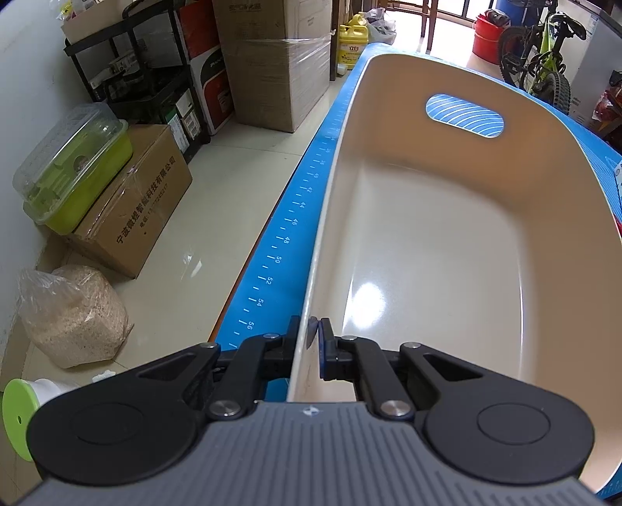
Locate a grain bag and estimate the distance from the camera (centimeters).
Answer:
(70, 315), 48.6 centimeters

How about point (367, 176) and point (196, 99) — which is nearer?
point (367, 176)

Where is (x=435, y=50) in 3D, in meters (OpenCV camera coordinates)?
(0.792, -1.322, 1.418)

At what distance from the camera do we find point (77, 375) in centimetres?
56.3

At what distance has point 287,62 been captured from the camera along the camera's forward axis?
0.717 metres

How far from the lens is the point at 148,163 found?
0.639 m

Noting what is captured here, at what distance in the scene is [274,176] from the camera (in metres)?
0.862

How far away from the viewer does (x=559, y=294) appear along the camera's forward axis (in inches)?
6.77

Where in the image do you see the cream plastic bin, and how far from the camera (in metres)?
[428, 241], 0.237 metres

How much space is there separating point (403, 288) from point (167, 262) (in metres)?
0.688

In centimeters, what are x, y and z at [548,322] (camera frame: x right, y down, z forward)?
(19.7, 5.8, 17.9)

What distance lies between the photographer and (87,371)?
57.3cm

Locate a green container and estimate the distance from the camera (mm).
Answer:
(74, 171), 471 mm

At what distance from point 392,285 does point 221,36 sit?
2.954ft

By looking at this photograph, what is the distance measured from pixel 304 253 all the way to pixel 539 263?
216mm

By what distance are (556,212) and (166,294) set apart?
787 millimetres

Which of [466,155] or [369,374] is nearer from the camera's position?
[369,374]

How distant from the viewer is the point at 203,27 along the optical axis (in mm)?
634

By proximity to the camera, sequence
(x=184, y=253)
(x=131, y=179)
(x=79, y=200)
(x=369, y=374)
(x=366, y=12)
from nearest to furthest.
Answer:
(x=369, y=374) < (x=79, y=200) < (x=131, y=179) < (x=184, y=253) < (x=366, y=12)

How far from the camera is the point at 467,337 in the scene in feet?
0.652
